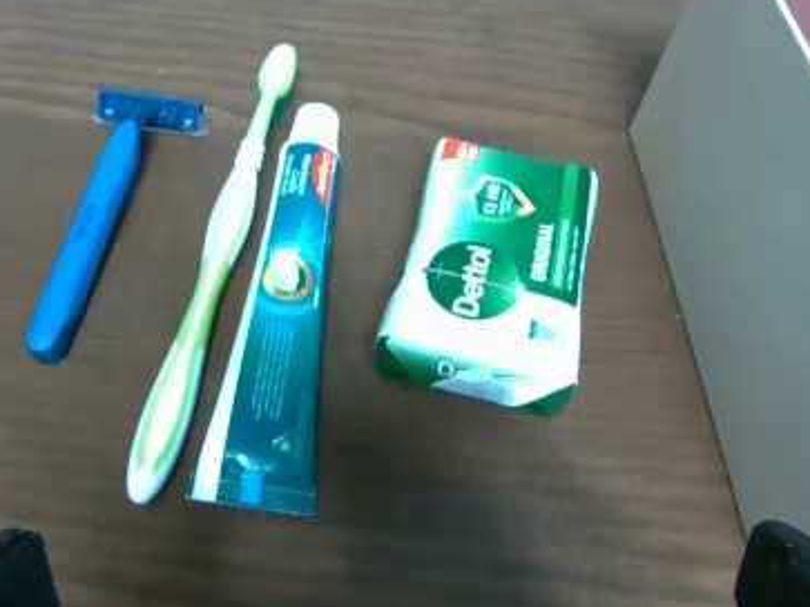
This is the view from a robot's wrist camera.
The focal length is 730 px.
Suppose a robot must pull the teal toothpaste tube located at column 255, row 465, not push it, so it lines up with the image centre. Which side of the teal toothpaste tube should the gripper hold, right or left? Right.
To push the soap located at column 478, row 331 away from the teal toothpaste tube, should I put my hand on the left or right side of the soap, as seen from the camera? Left.
